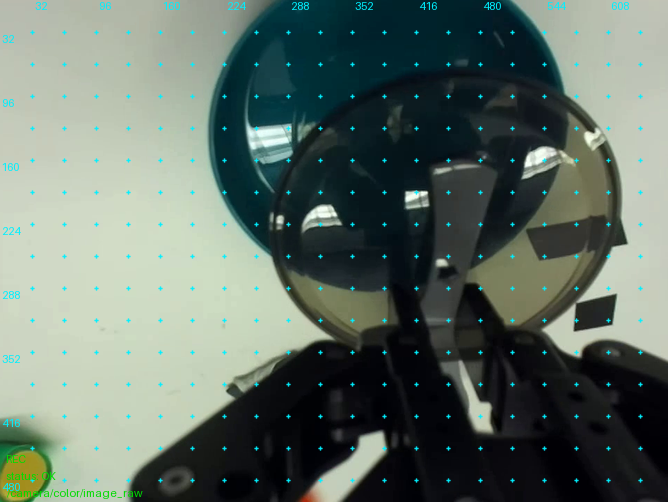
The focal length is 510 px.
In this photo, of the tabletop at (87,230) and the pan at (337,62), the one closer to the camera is the pan.
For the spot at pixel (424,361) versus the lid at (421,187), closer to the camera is the spot at pixel (424,361).
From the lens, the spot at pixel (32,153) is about twenty centimetres away.
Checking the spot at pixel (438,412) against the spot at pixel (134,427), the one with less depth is the spot at pixel (438,412).
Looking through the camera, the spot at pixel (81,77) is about eighteen centimetres away.
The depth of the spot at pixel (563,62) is eighteen centimetres.
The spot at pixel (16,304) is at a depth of twenty-five centimetres.
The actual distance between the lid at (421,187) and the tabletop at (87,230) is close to fifteen centimetres.
